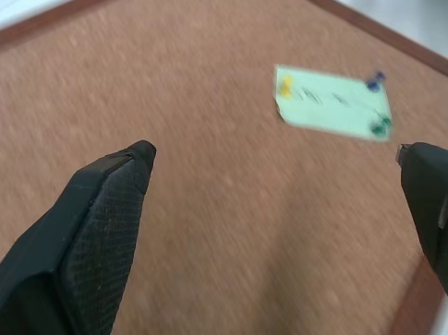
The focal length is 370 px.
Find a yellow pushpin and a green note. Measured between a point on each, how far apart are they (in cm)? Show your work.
Yellow pushpin: pixel (287, 80), depth: about 24.1 cm
Green note: pixel (314, 100), depth: about 23.4 cm
Offset across the image: about 2.1 cm
Depth offset = 24.1 - 23.4 = 0.7 cm
Straight-line distance = sqrt(offset across the image^2 + depth offset^2) = sqrt(2.1^2 + 0.7^2) = 2.2 cm
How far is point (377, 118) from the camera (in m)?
0.232
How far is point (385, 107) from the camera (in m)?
0.239
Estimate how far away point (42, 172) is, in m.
0.174
